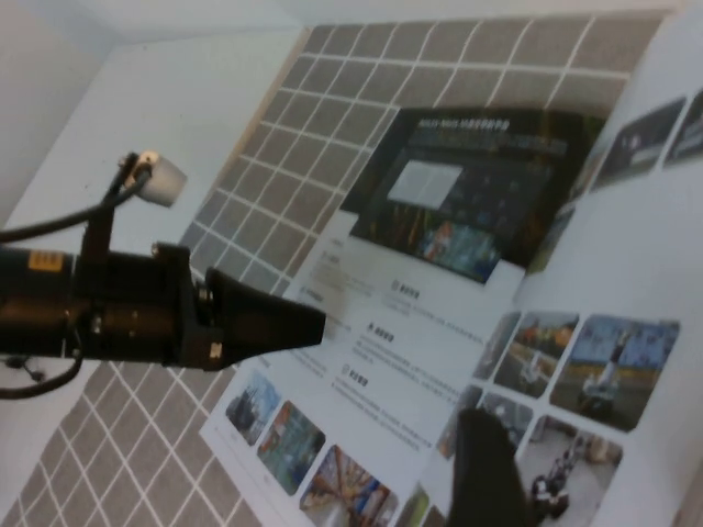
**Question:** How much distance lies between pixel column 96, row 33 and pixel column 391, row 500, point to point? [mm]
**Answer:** 1060 mm

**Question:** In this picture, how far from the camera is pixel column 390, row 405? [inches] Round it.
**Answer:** 14 in

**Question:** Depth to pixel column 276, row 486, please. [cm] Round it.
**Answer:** 40 cm

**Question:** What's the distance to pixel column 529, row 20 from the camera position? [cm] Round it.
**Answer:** 46 cm

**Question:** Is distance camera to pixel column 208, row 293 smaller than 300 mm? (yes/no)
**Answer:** no

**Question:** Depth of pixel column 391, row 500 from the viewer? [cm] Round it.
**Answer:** 34 cm

